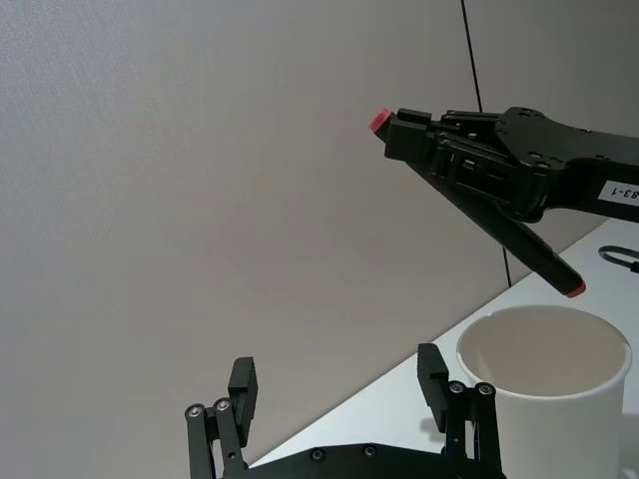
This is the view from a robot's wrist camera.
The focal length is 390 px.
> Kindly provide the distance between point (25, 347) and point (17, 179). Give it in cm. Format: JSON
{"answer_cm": 11.5}
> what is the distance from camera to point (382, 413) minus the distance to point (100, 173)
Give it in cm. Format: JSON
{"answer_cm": 9.6}
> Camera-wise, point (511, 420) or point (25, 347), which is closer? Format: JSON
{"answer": "point (511, 420)"}
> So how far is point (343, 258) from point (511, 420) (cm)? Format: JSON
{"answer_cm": 20.5}
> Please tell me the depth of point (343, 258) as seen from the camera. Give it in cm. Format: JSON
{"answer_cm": 38.2}
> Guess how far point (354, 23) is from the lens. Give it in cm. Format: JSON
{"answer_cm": 35.5}
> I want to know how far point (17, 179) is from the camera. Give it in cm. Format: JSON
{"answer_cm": 25.2}
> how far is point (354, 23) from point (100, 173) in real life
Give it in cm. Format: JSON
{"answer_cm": 25.1}
